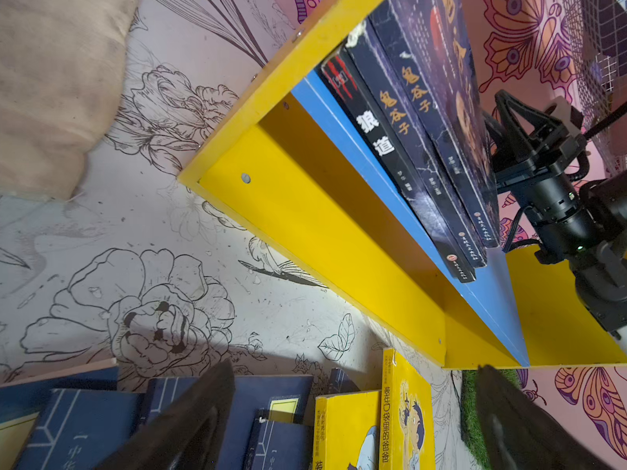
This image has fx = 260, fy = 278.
Q: If a sensor reports each object's distance from the lens in meters, which reading would be lower, the dark book at 363,44 or the yellow book at 408,447?
A: the dark book
Q: Suppose the image is mirrored so that its top and bottom trade places. Is the cover at 86,420 then on the right or left side?
A: left
Q: Would lifting the yellow book at 408,447 straight up in the picture leave it on the right side of the image?
A: yes
Q: Suppose you stand behind the camera facing the same way. Which shoulder, right or left, is the cover at 86,420 closer to?
A: left
Q: With one ping from a sonar on the camera, would it pick up the echo off the dark book at 363,44 after the one off the yellow book at 408,447?
A: no
Q: If only the left half of the picture were blacked out, would the yellow book at 408,447 be mostly blacked out too?
A: no
